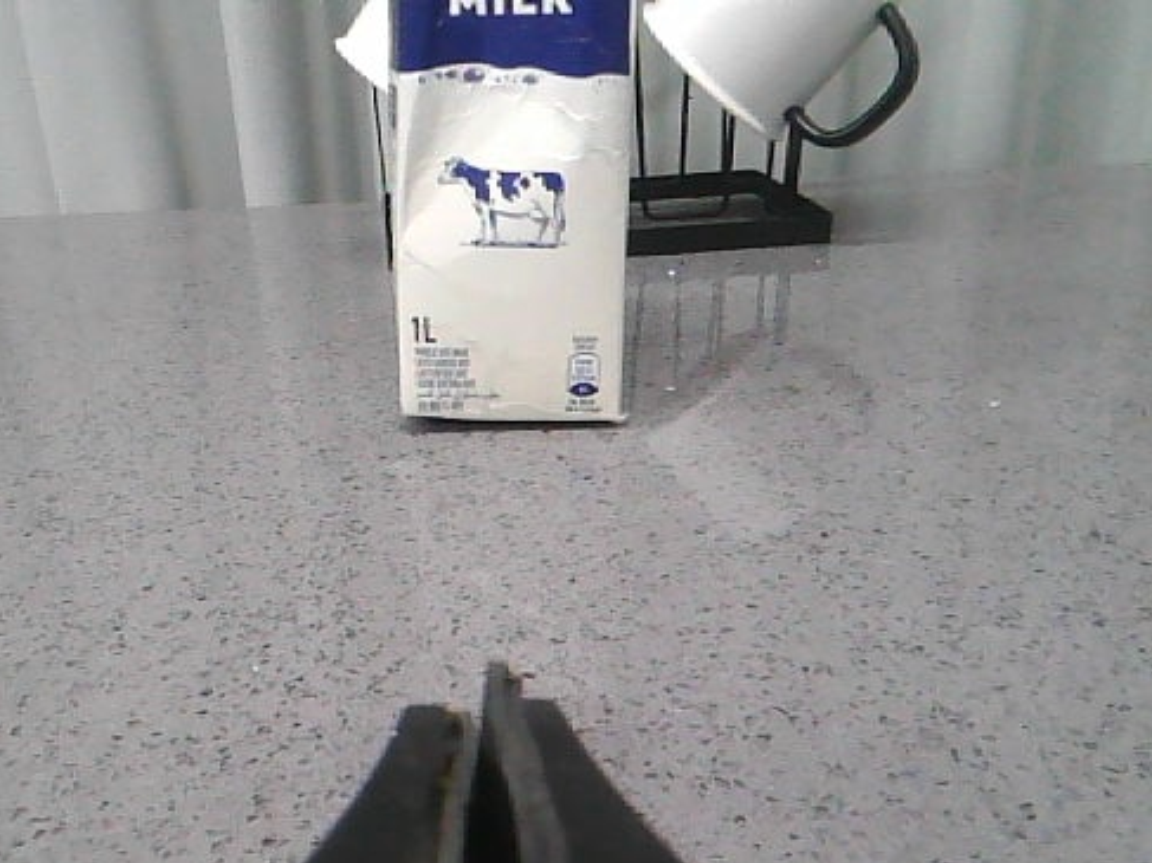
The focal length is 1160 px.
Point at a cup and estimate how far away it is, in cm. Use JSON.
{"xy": [762, 57], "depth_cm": 52.6}
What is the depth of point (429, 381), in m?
0.382
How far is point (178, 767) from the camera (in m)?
0.239
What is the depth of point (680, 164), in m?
0.753
